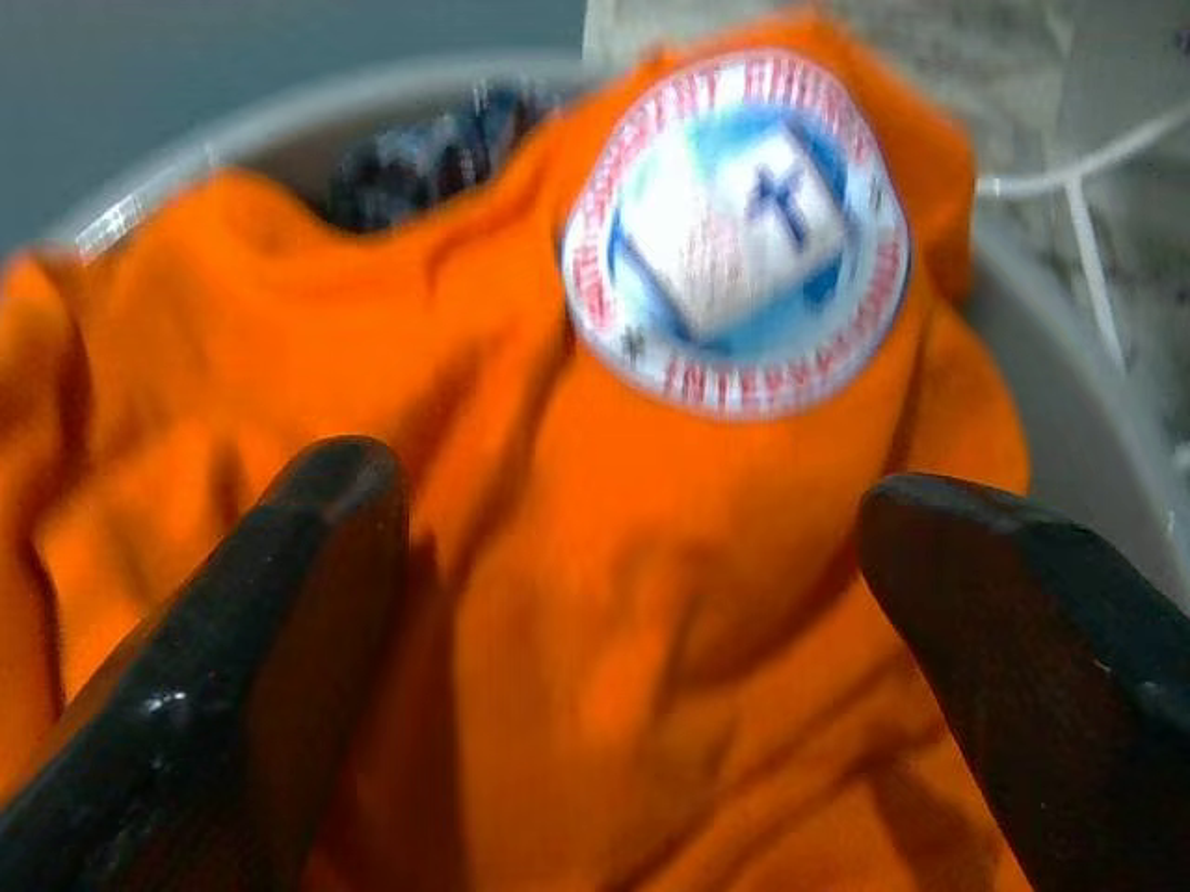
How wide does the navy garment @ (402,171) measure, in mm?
23 mm
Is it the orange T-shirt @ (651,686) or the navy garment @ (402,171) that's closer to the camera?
The orange T-shirt
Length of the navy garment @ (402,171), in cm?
7.6 cm
